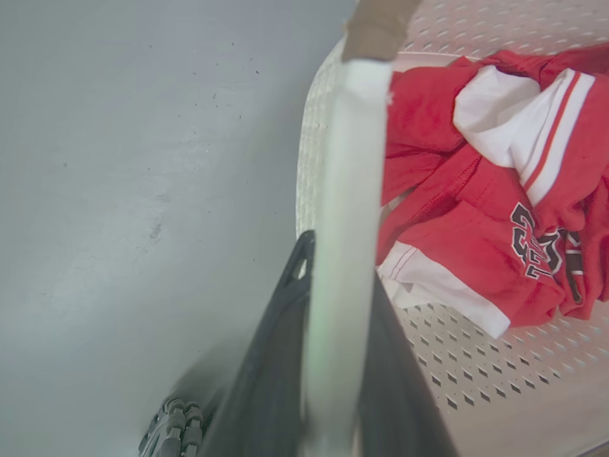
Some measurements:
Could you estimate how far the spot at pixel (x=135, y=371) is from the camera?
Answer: 42.0 cm
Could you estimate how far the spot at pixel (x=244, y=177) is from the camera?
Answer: 36.2 cm
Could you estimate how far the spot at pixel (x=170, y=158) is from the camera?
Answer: 34.5 cm
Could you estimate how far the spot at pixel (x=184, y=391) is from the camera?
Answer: 44.0 cm
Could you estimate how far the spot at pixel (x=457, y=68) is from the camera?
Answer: 21.6 cm
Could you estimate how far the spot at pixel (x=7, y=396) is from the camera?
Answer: 41.1 cm
